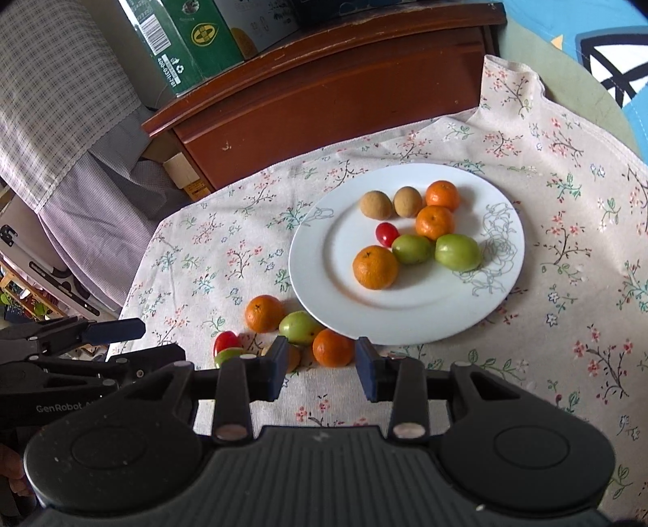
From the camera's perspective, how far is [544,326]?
16.2cm

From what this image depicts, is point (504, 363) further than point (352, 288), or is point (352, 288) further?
point (352, 288)

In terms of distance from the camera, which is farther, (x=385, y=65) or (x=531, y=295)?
(x=385, y=65)

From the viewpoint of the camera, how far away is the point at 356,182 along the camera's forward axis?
1.028 ft

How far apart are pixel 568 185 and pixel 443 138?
0.167 m

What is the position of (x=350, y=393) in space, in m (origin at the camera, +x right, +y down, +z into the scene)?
(0.021, 0.084, 0.198)

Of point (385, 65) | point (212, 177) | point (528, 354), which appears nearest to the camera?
point (528, 354)

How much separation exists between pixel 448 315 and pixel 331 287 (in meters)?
0.095

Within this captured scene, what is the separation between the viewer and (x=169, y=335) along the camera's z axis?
0.304 m

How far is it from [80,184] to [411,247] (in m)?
0.629

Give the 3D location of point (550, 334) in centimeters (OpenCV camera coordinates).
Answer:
(15.8, 4.2, 15.8)

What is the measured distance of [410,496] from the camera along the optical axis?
39 millimetres

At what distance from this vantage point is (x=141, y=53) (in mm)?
548

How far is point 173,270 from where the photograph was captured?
0.378m

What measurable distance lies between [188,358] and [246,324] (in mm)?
75

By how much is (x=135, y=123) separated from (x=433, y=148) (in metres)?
0.616

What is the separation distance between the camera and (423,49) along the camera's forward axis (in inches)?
10.47

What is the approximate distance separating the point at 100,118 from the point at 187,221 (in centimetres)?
33.3

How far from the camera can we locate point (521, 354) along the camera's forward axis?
0.534 feet

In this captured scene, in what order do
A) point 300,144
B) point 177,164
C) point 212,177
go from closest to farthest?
point 300,144 < point 212,177 < point 177,164

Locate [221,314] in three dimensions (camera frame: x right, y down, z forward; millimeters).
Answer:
(-99, 43, 291)

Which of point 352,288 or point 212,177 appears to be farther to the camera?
point 212,177

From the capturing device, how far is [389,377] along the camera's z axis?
95 mm
